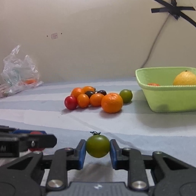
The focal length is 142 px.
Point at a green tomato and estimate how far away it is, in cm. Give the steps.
Pixel: (97, 146)
Edge pixels: (92, 156), (103, 135)
Span in pixels = sqrt((103 - 92)^2 + (156 - 135)^2) = 24 px
Physical span: about 2.3 cm
Depth = focal length * physical span / span in pixels = 142 * 2.3 / 24 = 13.6 cm
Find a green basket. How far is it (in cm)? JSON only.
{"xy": [180, 101], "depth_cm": 19.6}
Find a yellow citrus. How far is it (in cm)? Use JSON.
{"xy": [187, 79], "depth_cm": 21.8}
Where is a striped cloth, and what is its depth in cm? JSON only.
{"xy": [186, 139], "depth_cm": 16.1}
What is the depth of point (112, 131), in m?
0.225
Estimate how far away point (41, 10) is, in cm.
47.8
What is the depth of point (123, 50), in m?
0.480
